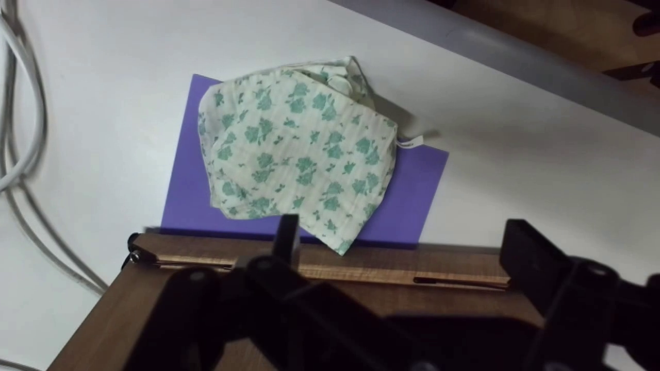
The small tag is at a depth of 13.2 inches.
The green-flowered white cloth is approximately 7.0 inches in width.
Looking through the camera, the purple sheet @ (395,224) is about 15.0 inches away.
